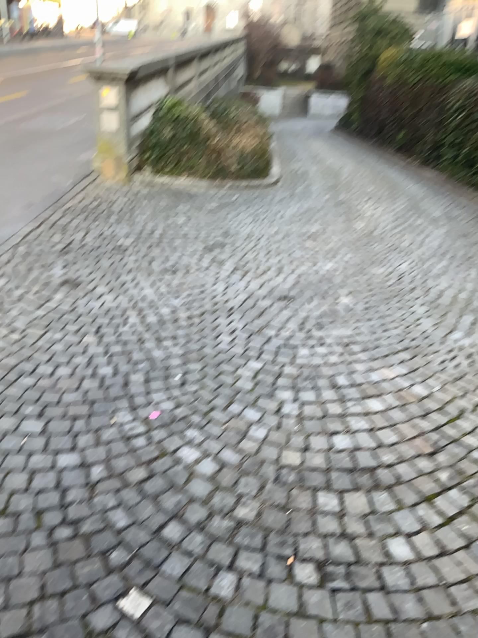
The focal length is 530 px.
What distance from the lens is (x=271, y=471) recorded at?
80.0 inches

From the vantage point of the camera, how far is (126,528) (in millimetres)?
1768

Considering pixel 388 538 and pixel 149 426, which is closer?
pixel 388 538

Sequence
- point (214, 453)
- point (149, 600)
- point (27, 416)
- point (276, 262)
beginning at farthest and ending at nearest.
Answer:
point (276, 262) → point (27, 416) → point (214, 453) → point (149, 600)

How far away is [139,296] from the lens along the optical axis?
10.5 feet

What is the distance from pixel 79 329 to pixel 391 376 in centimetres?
163

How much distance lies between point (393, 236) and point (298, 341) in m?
2.13

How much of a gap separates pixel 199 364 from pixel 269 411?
472mm

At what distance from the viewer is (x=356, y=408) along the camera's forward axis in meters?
2.37

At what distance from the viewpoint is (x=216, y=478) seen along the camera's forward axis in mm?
1987

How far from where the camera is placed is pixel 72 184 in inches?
193

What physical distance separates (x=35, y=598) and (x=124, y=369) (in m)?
1.16

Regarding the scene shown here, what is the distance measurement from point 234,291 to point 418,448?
1.58 metres

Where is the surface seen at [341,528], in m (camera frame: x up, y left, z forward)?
(-0.74, -0.35, 1.81)

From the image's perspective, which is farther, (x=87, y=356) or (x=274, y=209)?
(x=274, y=209)

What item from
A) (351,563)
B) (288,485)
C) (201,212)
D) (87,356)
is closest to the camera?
(351,563)

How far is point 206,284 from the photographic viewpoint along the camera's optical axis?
343 centimetres

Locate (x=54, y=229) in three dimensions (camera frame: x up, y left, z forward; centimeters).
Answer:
(63, 139, 401)

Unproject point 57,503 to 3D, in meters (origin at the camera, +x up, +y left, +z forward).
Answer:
(-0.67, 0.63, 1.85)

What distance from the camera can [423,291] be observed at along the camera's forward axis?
3.56 meters

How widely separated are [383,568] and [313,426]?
0.68 meters

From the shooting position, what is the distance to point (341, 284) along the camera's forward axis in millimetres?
3572

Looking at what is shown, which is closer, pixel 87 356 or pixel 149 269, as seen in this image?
pixel 87 356
